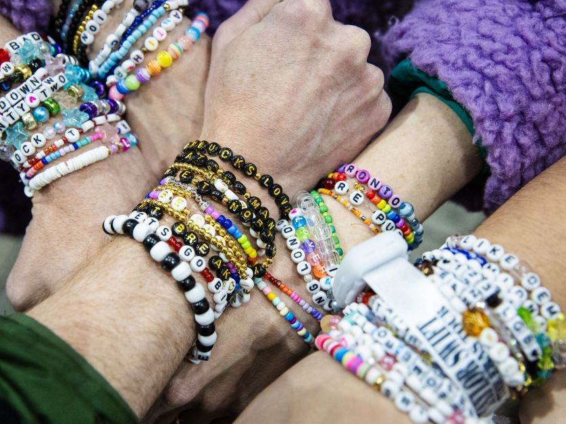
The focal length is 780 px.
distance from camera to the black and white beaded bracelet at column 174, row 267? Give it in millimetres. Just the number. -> 290
